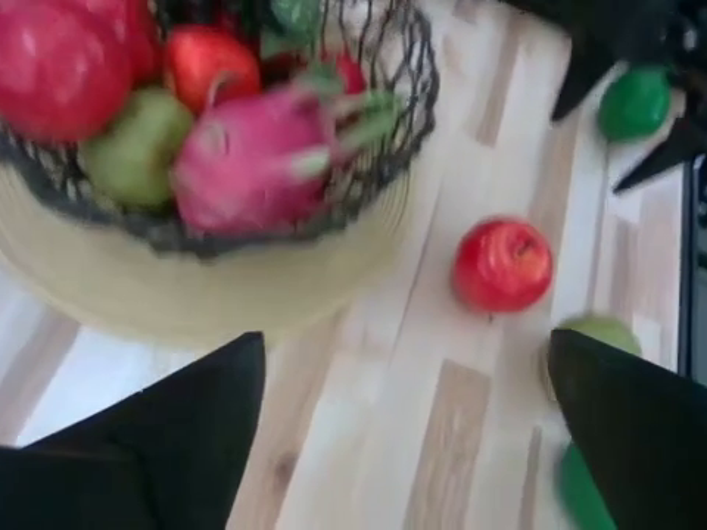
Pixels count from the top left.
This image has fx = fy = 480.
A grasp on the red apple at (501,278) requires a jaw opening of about 75 millimeters.
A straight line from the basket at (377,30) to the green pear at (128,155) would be 238 millimeters long.
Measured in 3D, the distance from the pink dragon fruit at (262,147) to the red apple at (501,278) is 200 millimeters.
